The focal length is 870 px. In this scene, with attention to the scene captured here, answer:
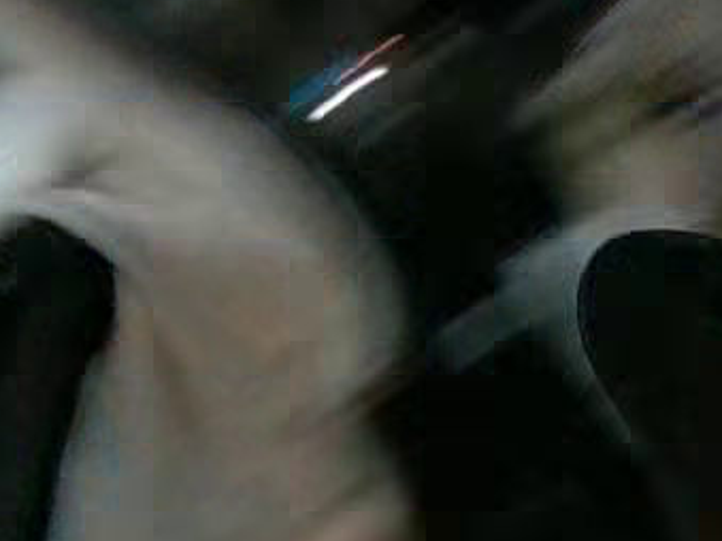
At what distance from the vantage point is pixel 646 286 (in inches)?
3.57

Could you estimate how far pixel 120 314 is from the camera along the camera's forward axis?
92 millimetres

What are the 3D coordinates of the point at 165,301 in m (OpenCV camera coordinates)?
(-0.023, 0.003, 0.098)

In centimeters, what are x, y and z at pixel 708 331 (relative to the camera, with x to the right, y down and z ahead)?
(3.1, 0.5, 8.1)

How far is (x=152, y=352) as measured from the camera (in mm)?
95

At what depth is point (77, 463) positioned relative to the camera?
8.8 cm

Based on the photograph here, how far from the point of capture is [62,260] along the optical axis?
8.2cm

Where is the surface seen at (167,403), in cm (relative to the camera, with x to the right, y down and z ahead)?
(-2.2, 1.5, 9.7)

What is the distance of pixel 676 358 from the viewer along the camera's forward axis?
0.282ft

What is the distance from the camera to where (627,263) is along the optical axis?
0.093 m

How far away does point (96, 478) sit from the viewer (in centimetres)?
8.8

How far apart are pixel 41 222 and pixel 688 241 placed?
2.55 inches

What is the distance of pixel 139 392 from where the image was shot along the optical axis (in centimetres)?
9.2
